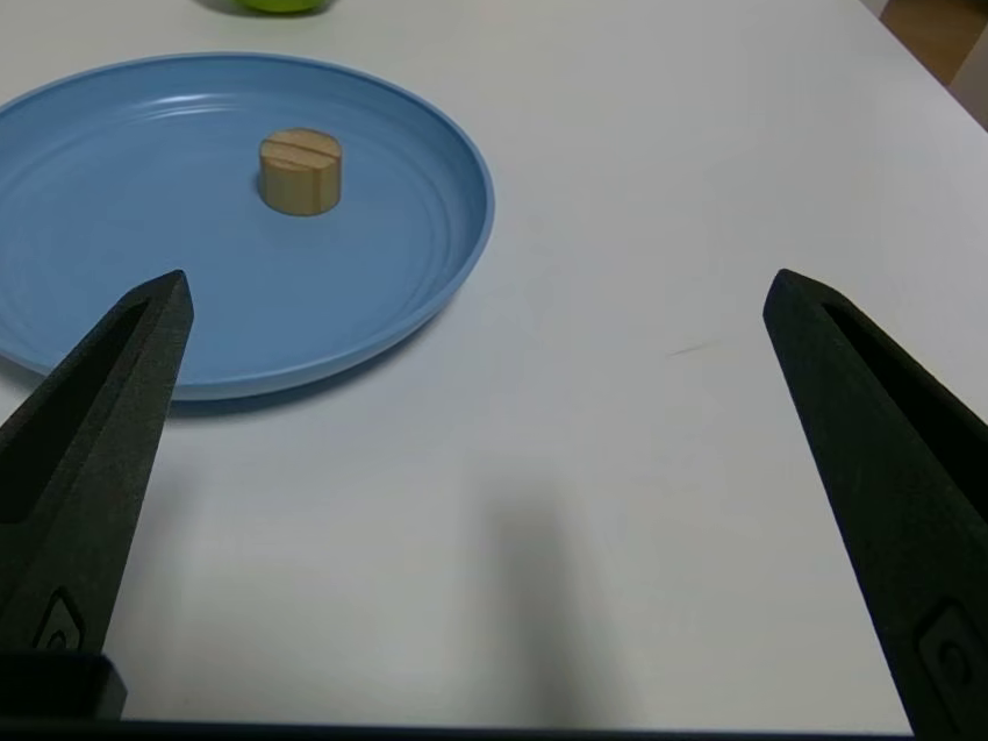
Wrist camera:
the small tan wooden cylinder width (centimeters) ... 3.1
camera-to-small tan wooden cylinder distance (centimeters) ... 28.1
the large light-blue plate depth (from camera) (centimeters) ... 26.7
